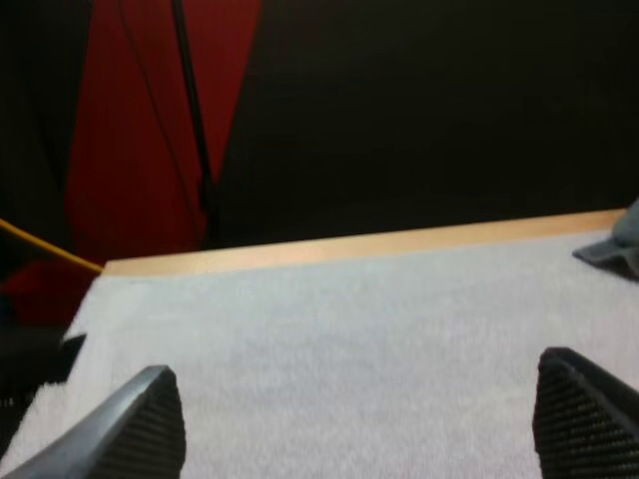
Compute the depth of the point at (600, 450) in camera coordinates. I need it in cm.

The camera is 8.1 cm from the point at (600, 450).

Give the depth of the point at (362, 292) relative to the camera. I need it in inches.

Roughly 24.0 in.

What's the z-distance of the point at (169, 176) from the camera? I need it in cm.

Approximately 109.5 cm.

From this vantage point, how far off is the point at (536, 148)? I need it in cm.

109.4 cm from the camera.

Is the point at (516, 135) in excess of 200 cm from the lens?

nope

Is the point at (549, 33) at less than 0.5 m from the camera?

nope

